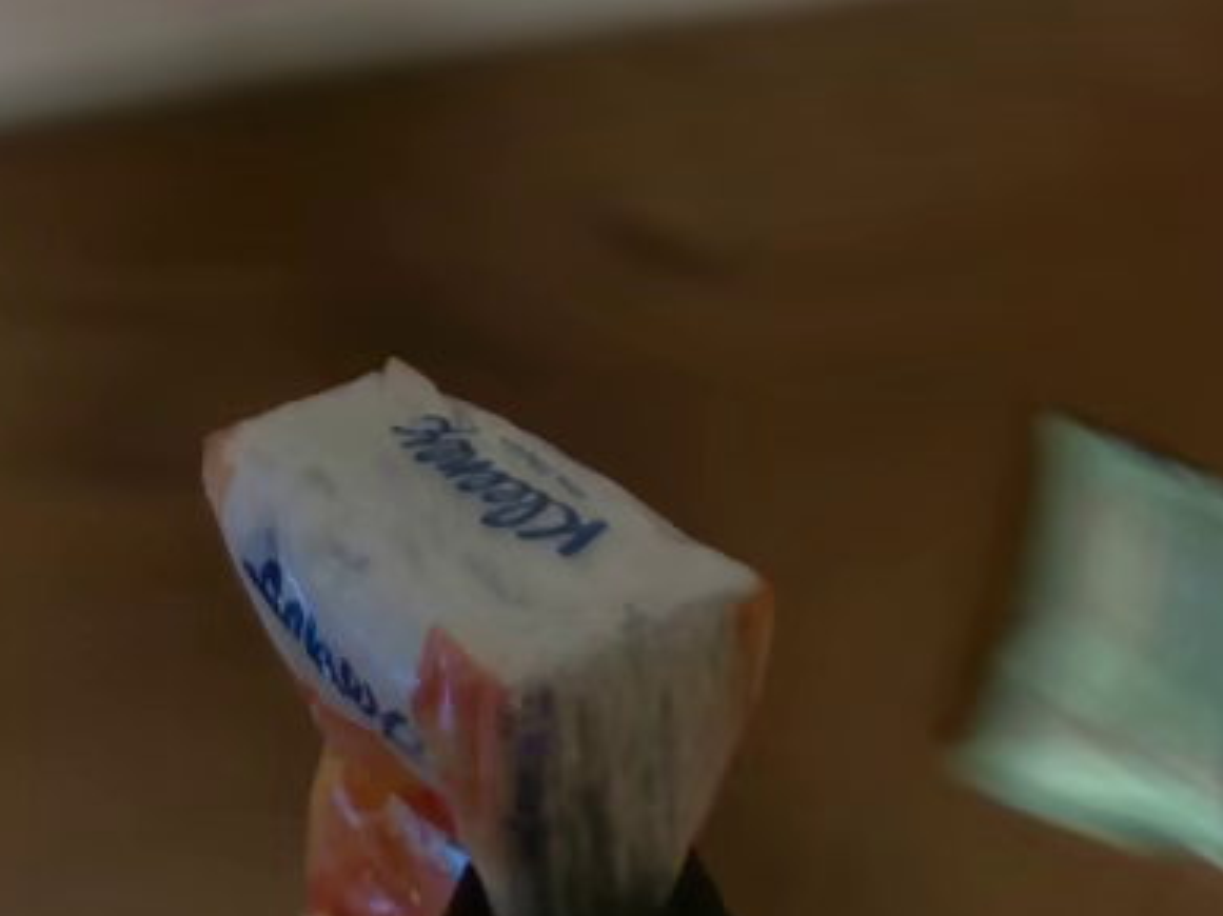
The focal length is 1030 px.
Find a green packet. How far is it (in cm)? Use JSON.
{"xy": [1145, 702], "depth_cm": 32.9}
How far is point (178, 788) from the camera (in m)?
0.266
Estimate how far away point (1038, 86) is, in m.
0.370
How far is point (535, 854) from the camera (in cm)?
7.8
